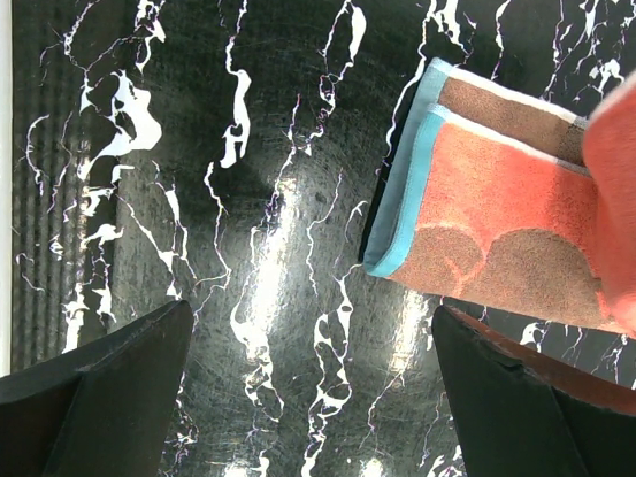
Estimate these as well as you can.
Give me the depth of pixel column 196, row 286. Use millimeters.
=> 262 mm
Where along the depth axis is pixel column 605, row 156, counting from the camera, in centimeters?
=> 24.6 cm
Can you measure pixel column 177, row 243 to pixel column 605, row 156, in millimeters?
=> 242 mm
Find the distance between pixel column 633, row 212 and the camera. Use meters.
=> 0.240 m
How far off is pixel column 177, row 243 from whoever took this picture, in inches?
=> 10.0 in
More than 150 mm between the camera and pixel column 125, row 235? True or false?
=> True
